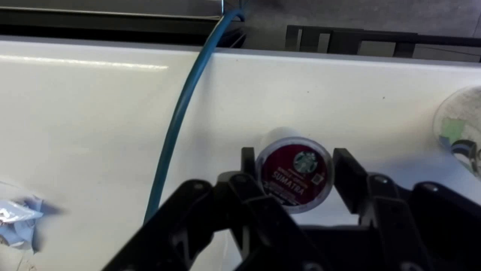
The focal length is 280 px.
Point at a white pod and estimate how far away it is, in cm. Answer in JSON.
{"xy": [296, 173], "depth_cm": 16.2}
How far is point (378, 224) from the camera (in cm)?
8.9
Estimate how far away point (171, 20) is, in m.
0.270
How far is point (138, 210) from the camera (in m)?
0.284
